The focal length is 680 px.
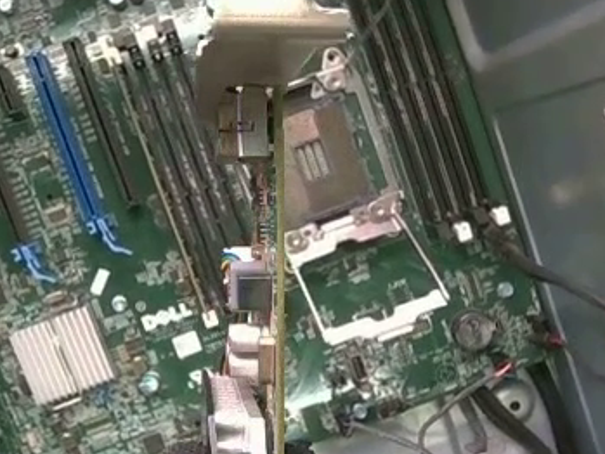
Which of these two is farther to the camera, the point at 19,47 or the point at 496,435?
the point at 496,435

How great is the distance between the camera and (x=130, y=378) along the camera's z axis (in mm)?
353

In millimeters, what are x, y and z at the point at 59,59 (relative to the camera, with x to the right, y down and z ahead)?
(-125, -87, 341)

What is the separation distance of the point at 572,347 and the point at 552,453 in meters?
0.074

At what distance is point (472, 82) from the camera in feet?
1.237

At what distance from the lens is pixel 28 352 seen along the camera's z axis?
334 millimetres

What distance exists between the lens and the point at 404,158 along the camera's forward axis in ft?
1.210

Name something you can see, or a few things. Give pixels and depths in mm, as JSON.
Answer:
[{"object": "ribbed silver heatsink", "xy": [61, 350], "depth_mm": 338}, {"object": "bare processor socket", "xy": [337, 205], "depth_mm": 364}, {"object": "gpu", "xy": [240, 441], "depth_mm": 134}, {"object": "motherboard", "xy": [84, 265], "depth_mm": 347}]

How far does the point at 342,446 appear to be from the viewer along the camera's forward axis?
38.9cm

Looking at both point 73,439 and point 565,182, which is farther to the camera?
point 73,439

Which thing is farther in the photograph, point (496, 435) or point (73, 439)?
point (496, 435)

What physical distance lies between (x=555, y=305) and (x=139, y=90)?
24.5 cm

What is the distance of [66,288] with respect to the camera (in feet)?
1.136

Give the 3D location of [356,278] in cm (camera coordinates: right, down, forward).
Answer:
(2.7, 2.7, 37.0)

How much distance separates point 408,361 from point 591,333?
0.292 ft

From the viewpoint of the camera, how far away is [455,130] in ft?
1.217

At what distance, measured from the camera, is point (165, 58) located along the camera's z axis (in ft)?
1.139

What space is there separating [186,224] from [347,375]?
4.65 inches
